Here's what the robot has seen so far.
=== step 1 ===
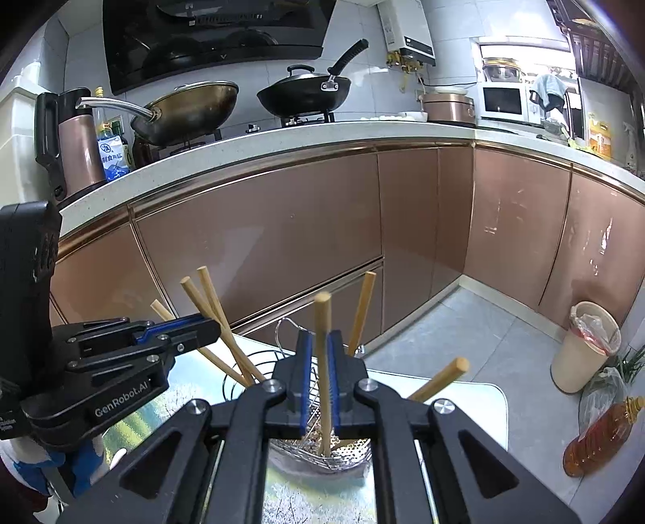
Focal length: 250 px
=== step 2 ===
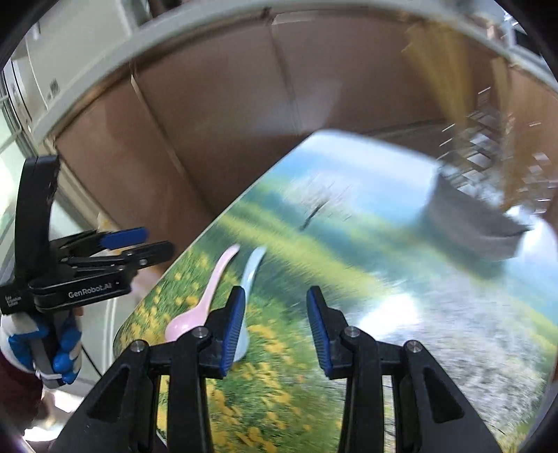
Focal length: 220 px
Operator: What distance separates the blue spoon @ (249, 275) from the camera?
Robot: 0.234 m
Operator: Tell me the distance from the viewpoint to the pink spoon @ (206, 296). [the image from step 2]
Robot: 0.230 m
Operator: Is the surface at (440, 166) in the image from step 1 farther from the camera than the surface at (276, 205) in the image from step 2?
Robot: yes
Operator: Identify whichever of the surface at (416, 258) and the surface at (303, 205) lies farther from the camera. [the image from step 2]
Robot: the surface at (303, 205)
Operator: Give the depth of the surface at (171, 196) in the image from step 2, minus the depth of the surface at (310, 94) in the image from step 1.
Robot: -0.140 m
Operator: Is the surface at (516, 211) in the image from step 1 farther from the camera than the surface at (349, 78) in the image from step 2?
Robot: yes
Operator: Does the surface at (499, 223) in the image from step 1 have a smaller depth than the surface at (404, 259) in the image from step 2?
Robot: no
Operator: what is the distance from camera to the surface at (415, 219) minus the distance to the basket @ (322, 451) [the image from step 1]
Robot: 0.539 m
